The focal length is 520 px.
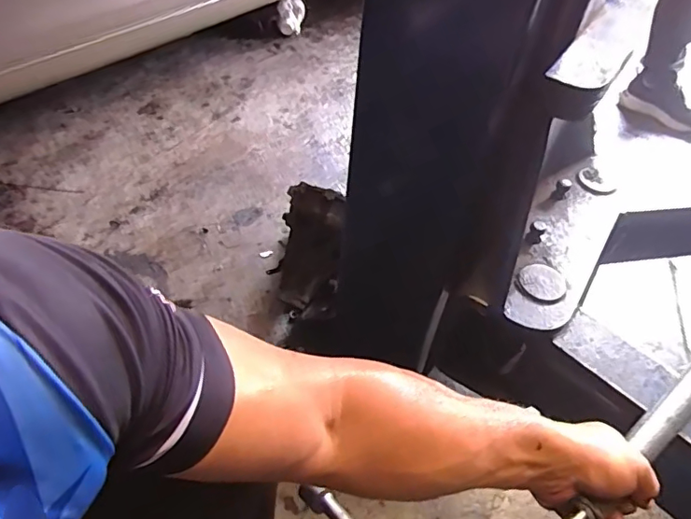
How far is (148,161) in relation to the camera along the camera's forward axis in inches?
54.63

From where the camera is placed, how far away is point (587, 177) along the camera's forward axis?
2.573ft

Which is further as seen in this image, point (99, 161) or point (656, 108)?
point (656, 108)

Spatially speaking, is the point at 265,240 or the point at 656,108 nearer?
the point at 265,240

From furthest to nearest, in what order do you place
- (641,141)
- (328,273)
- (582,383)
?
(641,141)
(328,273)
(582,383)

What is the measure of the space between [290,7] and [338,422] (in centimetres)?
189.4

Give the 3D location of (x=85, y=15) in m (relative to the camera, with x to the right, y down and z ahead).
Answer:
(-0.627, -0.589, 1.257)

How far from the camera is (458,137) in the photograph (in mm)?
619

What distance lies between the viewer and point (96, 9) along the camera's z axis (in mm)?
1271

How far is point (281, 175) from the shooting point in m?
1.41

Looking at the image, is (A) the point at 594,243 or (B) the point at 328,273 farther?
(B) the point at 328,273

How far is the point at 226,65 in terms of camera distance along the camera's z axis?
176.6 cm

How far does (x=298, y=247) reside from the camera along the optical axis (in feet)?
3.56

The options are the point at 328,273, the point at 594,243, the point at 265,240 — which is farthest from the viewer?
the point at 265,240

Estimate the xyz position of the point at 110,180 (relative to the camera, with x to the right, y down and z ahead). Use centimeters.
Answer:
(-61.2, -20.6, 135.9)

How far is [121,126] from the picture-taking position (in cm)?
149.2

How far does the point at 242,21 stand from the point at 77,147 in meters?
0.79

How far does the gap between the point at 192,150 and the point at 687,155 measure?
156.9 cm

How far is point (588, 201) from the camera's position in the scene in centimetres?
75.3

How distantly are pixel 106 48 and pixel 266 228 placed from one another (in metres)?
0.64

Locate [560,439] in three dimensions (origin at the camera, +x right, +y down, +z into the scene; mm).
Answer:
(188, 157, 455)

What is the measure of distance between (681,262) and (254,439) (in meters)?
1.35

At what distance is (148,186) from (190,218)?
6.36 inches
